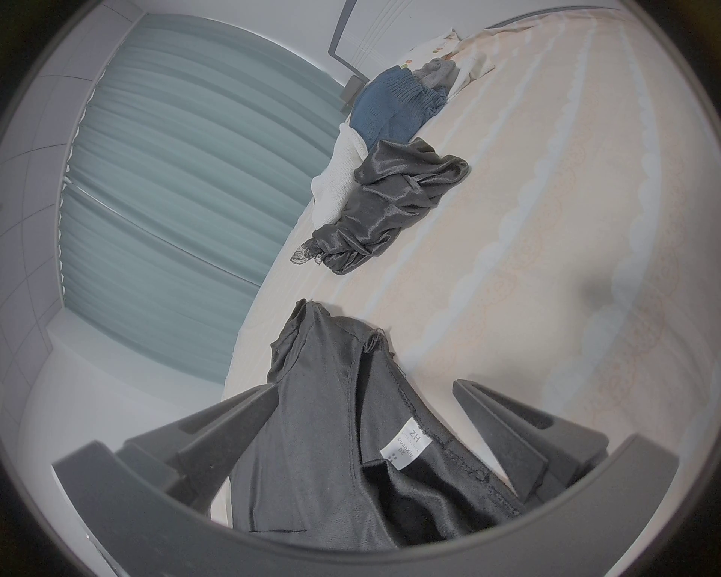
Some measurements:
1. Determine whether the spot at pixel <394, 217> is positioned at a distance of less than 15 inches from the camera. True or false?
True
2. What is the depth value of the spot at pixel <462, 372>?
About 4 inches
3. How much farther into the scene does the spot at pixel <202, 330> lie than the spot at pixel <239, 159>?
About 21 inches
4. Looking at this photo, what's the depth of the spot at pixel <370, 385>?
About 6 inches
